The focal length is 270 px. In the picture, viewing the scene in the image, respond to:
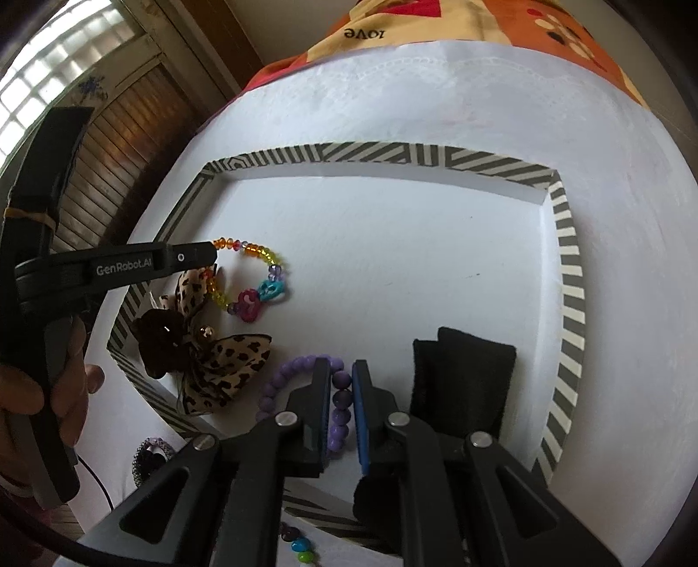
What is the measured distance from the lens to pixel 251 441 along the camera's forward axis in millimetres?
67

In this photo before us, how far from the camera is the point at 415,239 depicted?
16.6 cm

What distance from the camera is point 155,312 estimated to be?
0.547 ft

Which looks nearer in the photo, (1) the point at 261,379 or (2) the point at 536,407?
(2) the point at 536,407

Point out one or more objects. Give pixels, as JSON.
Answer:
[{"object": "purple bead bracelet", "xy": [279, 384]}]

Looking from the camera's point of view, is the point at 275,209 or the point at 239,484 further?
the point at 275,209

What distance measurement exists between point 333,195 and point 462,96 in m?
0.158

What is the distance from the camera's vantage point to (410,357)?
0.139 m

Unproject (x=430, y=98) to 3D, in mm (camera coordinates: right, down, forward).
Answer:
(86, -183, 184)

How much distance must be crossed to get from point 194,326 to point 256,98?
0.976 ft

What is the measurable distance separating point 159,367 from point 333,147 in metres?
0.205

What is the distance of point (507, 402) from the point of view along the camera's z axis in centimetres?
11.2

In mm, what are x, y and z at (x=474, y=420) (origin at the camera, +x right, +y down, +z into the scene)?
(56, 50, 90)

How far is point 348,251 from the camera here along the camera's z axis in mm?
177

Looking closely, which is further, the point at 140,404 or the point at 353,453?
the point at 140,404

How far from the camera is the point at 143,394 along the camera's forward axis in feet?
0.465

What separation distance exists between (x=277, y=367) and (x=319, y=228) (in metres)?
0.103

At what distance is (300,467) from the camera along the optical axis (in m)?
0.065
